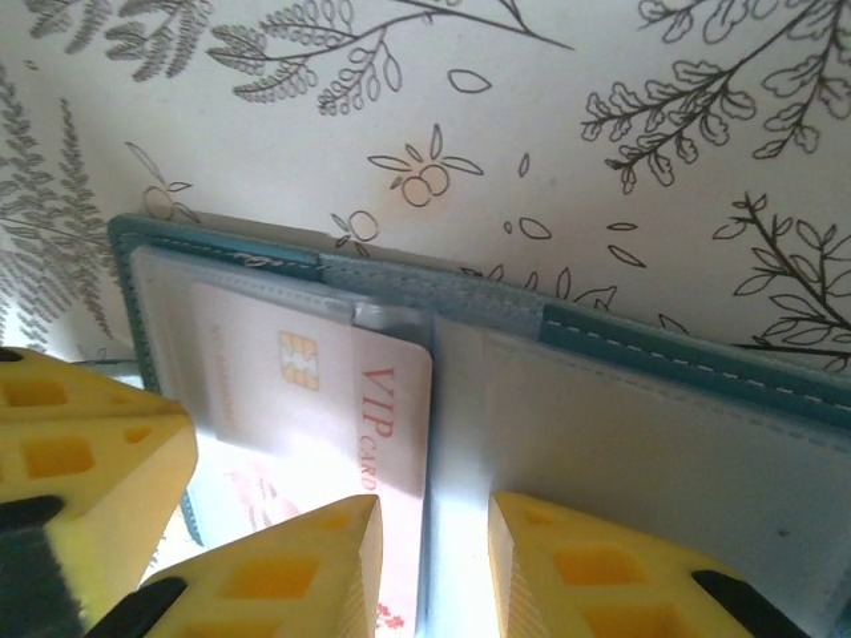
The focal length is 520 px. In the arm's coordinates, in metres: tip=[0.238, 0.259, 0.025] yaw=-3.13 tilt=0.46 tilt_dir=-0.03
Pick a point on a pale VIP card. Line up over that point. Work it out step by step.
Pale VIP card: pixel (326, 395)
Going straight down, the gripper lands at: (451, 492)
Error right in the picture: about -0.026 m
Error up in the picture: about 0.015 m
Picture right, in the arm's axes = (cos(yaw), sin(yaw)) = (cos(-3.13), sin(-3.13)) = (-1.000, -0.012)
Picture up, in the arm's axes = (-sin(yaw), cos(yaw)) = (0.012, -1.000)
Move = error right * picture right + error up * picture up = -0.026 * (-1.000, -0.012) + 0.015 * (0.012, -1.000) = (0.026, -0.015) m
Target = tip + move = (0.238, 0.259) + (0.026, -0.015) = (0.264, 0.244) m
Distance to move = sqrt(0.026^2 + (-0.015)^2) = 0.030 m
Lined up already (within 0.02 m)? 0.030 >= 0.02, so no
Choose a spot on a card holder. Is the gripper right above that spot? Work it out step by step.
Card holder: pixel (710, 448)
Going straight down, the gripper lands at: (451, 492)
Error right in the picture: about 0.040 m
Error up in the picture: about 0.022 m
Picture right, in the arm's axes = (cos(yaw), sin(yaw)) = (cos(-3.13), sin(-3.13)) = (-1.000, -0.012)
Picture up, in the arm's axes = (-sin(yaw), cos(yaw)) = (0.012, -1.000)
Move = error right * picture right + error up * picture up = 0.040 * (-1.000, -0.012) + 0.022 * (0.012, -1.000) = (-0.040, -0.022) m
Target = tip + move = (0.238, 0.259) + (-0.040, -0.022) = (0.198, 0.237) m
Distance to move = sqrt((-0.040)^2 + (-0.022)^2) = 0.046 m
Lined up (within 0.02 m)? 0.046 >= 0.02, so no
